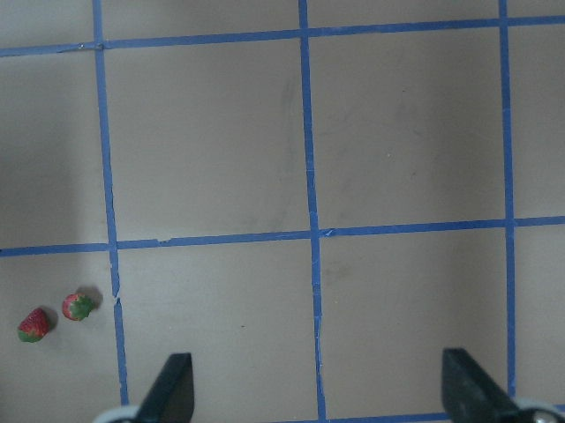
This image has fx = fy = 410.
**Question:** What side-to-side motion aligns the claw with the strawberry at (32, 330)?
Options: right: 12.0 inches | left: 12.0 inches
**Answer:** left: 12.0 inches

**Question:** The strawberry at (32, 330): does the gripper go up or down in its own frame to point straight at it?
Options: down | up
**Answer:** down

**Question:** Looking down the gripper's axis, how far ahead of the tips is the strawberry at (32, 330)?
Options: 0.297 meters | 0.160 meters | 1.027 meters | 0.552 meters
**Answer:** 0.297 meters

